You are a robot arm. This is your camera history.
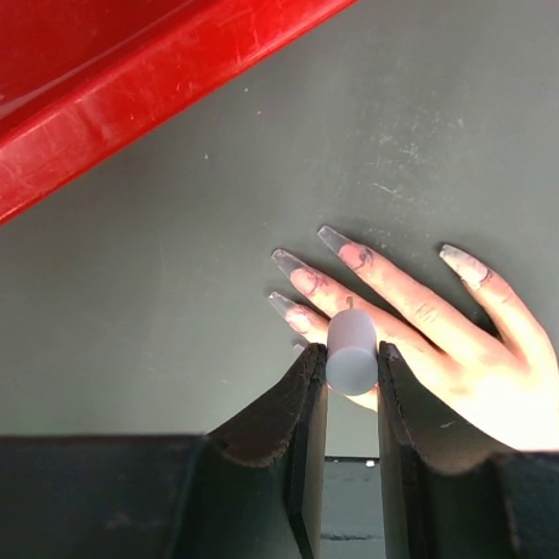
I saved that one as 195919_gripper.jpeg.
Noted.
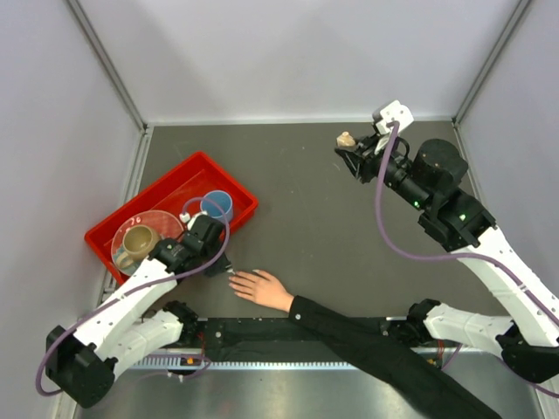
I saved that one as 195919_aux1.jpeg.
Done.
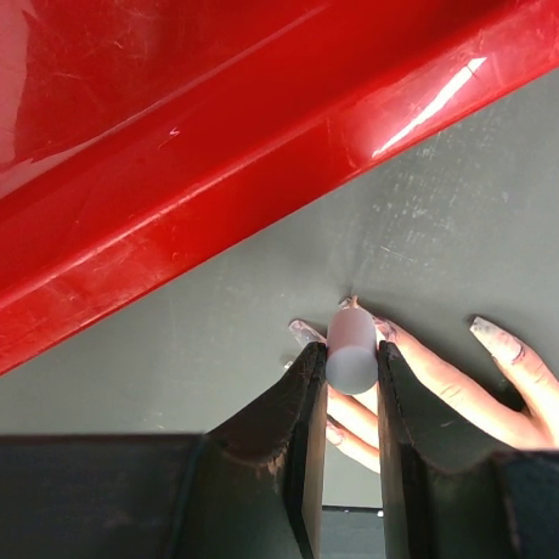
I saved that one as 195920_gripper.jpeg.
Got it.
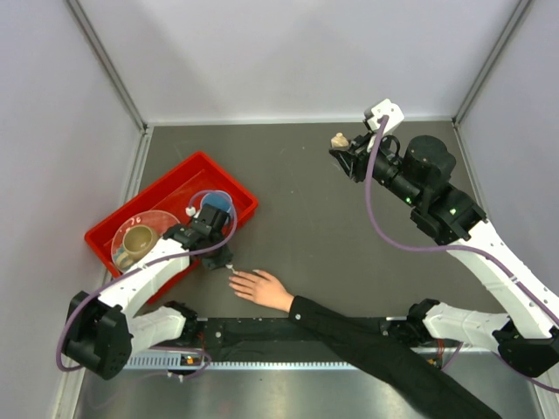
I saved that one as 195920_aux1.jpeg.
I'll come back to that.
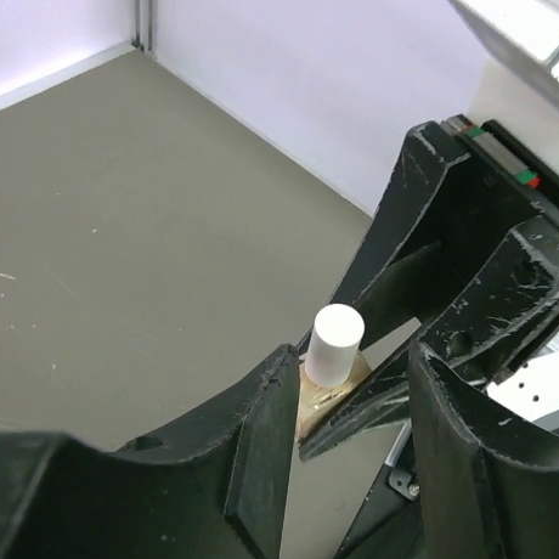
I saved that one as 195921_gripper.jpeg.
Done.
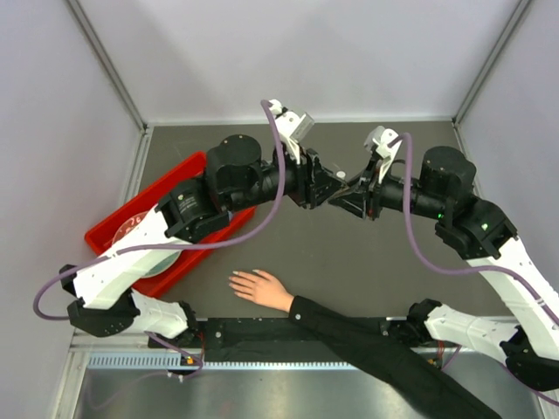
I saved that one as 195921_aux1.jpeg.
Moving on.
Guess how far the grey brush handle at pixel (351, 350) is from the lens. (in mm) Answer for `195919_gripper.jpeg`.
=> In camera coordinates, the grey brush handle at pixel (351, 350) has a depth of 132 mm.
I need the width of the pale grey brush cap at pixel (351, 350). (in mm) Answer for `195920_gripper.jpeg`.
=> The pale grey brush cap at pixel (351, 350) is approximately 13 mm in width.
